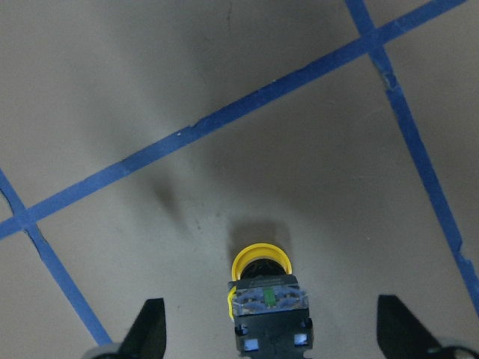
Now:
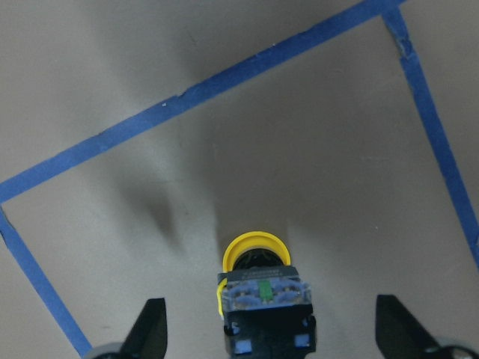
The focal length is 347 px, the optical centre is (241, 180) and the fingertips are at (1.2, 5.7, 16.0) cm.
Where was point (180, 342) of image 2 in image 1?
[195, 342]
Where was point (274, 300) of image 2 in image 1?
[277, 306]
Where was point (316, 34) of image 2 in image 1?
[311, 71]
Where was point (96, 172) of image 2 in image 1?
[120, 193]
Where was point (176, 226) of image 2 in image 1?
[190, 239]
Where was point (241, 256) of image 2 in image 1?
[248, 265]
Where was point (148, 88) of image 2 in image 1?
[165, 121]
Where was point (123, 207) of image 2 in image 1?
[143, 223]
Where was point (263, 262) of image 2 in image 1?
[267, 271]
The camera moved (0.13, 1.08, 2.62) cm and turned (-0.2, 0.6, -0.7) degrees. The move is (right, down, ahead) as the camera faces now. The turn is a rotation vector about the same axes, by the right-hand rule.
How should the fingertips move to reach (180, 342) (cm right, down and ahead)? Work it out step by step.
Match in image 1: (195, 342)
Lens distortion: small
Corrected for the turn = (195, 342) rotated by (0.2, -0.6, 0.7) degrees = (189, 340)
Shift in x = 189 - 180 = 9 px, too small to triangulate
Depth: about 21.2 cm
Right of the camera = (x - centre x) * depth / focal length = (180 - 241) * 21.2 / 347 = -3.7 cm
Down from the camera = (y - centre y) * depth / focal length = (342 - 180) * 21.2 / 347 = 9.9 cm
From the fingertips = (right, down, depth) - fingertips = (-3.7, 9.9, 21.2) - (1.2, 5.7, 16.0) = (-4.9, 4.2, 5.2) cm
Between the fingers? no
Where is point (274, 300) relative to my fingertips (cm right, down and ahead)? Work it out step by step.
Match in image 1: (277, 306)
Lens distortion: small
Corrected for the turn = (277, 306) rotated by (0.2, -0.6, 0.7) degrees = (272, 305)
Shift in y = 305 - 300 = 5 px, too small to triangulate
Depth: about 13.3 cm
Right of the camera = (x - centre x) * depth / focal length = (274 - 241) * 13.3 / 347 = 1.3 cm
Down from the camera = (y - centre y) * depth / focal length = (300 - 180) * 13.3 / 347 = 4.6 cm
From the fingertips = (right, down, depth) - fingertips = (1.3, 4.6, 13.3) - (1.2, 5.7, 16.0) = (0.1, -1.1, -2.7) cm
Between the fingers? maybe
